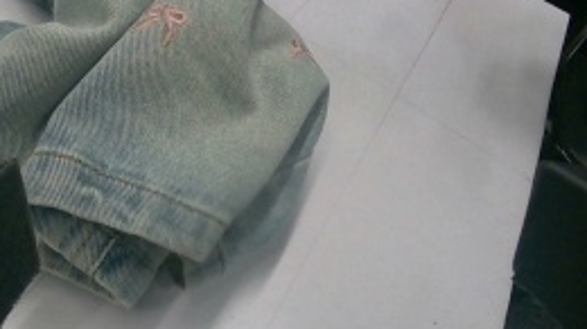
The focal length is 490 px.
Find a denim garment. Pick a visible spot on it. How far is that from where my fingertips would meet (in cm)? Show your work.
Where the fingertips would meet: pixel (265, 202), depth ≈ 10.8 cm
Denim garment: pixel (150, 98), depth ≈ 17.5 cm
Ahead = object depth − fingertip depth = 17.5 − 10.8 = 6.7 cm
Right of the fingertips ≈ -3.8 cm
Down from the fingertips ≈ -4.0 cm
Distance = √(ahead² + right² + down²) = √(6.7² + (-3.8)² + (-4.0)²) = 8.7 cm
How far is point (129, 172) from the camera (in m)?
0.17
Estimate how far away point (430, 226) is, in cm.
28.1
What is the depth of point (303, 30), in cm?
34.3
